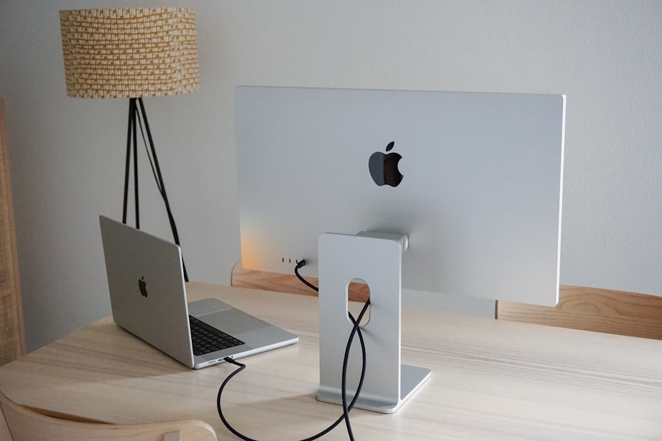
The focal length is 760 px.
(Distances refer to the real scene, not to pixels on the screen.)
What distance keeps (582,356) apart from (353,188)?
578 mm

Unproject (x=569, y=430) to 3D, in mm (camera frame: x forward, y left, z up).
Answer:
(1166, -368, -325)

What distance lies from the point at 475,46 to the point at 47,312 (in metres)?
2.21

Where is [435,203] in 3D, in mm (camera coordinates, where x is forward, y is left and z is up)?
(1235, -170, 27)

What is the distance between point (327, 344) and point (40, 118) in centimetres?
232

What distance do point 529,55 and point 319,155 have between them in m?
1.31

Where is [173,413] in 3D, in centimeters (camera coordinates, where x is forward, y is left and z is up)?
(125, 26, -32)

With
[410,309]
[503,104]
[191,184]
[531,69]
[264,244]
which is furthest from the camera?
[191,184]

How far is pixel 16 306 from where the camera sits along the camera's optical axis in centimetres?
281

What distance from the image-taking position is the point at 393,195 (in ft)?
4.15

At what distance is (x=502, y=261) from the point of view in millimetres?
1215

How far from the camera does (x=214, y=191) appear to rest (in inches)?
116

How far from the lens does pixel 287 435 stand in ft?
3.84

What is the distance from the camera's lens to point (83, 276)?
329 cm

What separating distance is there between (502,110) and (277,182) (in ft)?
1.42

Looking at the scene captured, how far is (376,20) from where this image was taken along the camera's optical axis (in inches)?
100

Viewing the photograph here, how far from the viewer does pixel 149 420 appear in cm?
124

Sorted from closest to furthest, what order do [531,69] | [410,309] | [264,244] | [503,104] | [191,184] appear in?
1. [503,104]
2. [264,244]
3. [410,309]
4. [531,69]
5. [191,184]

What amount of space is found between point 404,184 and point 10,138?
2.51 meters

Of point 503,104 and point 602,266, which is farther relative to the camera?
point 602,266

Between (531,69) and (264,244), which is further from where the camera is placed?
(531,69)

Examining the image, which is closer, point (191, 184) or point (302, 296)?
point (302, 296)

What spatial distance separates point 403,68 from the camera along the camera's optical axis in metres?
2.55
